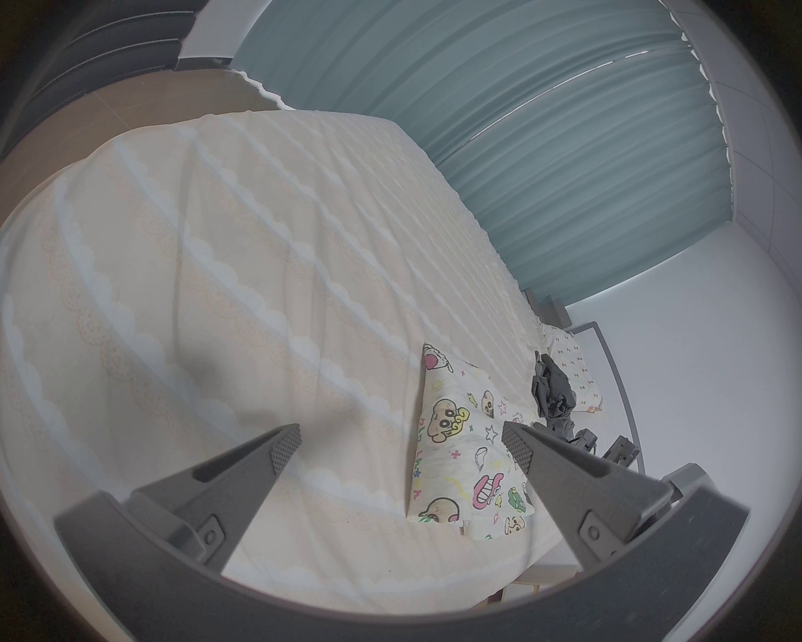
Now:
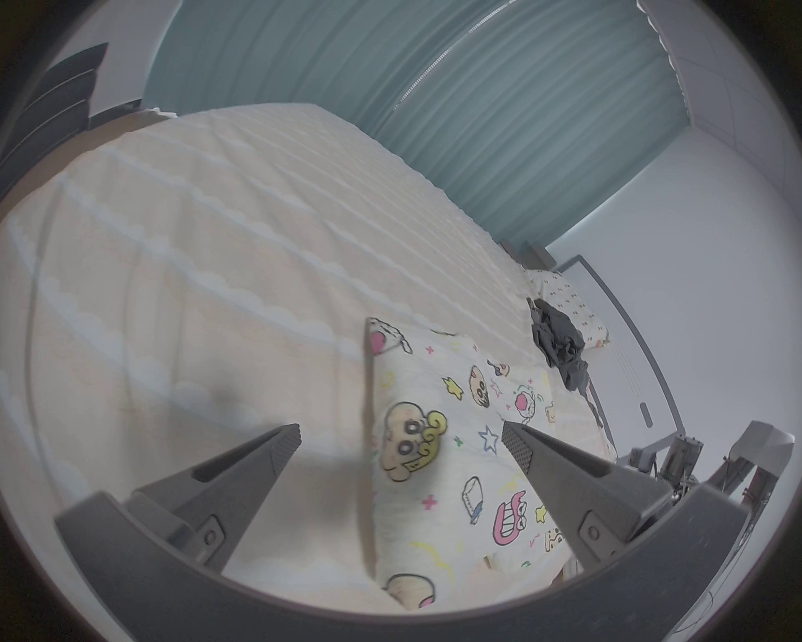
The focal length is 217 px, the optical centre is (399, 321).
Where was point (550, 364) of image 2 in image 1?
[540, 414]
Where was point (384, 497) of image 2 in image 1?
[428, 456]
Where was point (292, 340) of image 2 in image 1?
[385, 347]
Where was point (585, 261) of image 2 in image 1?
[598, 329]
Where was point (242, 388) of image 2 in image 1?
[357, 371]
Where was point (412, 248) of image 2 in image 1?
[457, 291]
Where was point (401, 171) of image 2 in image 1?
[457, 210]
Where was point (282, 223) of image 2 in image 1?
[381, 255]
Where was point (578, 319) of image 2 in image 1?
[577, 382]
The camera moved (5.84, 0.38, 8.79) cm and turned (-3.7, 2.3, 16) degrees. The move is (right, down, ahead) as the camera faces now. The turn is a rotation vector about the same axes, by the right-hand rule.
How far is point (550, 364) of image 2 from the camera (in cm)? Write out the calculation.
Same point in image 1: (540, 414)
Lens distortion: too large to triangulate
Depth ≈ 57.0 cm
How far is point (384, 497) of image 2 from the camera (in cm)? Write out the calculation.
Same point in image 1: (428, 456)
Lens distortion: too large to triangulate
Depth ≈ 9.9 cm
